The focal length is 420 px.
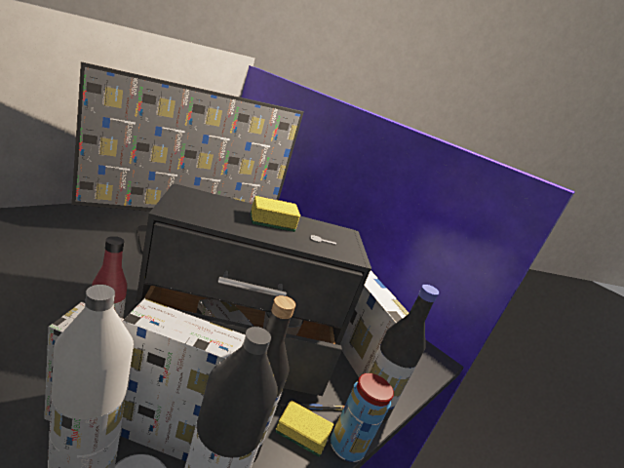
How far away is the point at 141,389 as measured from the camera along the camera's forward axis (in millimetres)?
604

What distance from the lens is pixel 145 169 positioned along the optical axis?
108.1 centimetres

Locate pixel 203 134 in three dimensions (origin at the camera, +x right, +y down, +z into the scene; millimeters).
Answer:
(-291, -266, 1101)

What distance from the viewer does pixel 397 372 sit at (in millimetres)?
788

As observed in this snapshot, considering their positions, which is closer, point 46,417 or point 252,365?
point 252,365

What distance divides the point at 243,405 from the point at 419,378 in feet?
2.12

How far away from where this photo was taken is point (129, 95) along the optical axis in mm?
980

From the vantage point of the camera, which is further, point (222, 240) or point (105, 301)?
point (222, 240)

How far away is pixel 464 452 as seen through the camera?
176.4cm

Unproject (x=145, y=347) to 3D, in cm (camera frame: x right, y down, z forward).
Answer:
(-23.3, 15.9, 57.3)

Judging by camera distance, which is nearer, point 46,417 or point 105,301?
point 105,301

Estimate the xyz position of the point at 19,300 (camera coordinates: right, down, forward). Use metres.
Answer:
(-0.604, 0.138, 0.834)

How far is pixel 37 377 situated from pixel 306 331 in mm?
544

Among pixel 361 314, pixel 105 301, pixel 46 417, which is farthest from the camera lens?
pixel 361 314

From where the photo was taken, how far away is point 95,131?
986 mm

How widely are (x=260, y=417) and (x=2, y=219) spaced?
0.98m

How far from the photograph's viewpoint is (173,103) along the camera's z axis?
103.2 cm

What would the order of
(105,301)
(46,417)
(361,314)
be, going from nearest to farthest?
(105,301), (46,417), (361,314)

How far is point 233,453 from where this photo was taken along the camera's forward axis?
506 millimetres

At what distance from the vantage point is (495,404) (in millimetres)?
2114

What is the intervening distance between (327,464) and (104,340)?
0.46m

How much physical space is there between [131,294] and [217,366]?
1.779 ft

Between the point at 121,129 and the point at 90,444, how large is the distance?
745mm
